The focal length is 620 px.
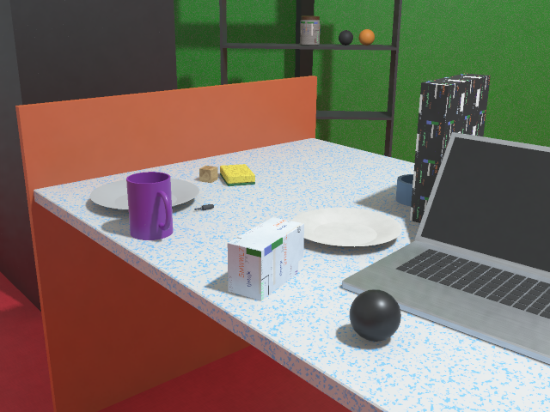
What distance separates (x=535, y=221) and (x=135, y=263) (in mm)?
675

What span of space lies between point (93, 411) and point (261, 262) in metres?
1.04

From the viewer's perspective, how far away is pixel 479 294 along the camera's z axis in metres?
0.92

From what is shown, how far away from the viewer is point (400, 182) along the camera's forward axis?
134.4 centimetres

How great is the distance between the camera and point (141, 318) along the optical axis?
171.7 cm

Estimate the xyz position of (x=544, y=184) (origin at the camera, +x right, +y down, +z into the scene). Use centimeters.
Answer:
(44.0, -3.4, 101.8)

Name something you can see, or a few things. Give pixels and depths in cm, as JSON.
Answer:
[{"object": "laptop", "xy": [479, 247], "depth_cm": 105.0}, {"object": "plate", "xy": [348, 227], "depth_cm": 120.5}, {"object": "sponge", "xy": [237, 175], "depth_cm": 146.6}, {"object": "cube", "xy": [208, 173], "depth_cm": 148.6}]

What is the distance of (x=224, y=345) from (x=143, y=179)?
91.5 centimetres

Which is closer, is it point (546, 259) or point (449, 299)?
point (449, 299)

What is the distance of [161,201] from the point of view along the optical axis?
1128mm

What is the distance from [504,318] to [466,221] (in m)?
0.26

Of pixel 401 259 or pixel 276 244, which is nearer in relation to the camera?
pixel 276 244

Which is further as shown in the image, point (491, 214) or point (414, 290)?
point (491, 214)

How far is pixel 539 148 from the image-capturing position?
3.412ft

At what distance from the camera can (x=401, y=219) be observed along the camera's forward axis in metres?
1.26

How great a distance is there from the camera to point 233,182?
57.69 inches

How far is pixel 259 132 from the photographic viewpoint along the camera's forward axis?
1.82 m

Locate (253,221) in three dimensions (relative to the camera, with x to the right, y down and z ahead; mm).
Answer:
(-42, 30, 1244)
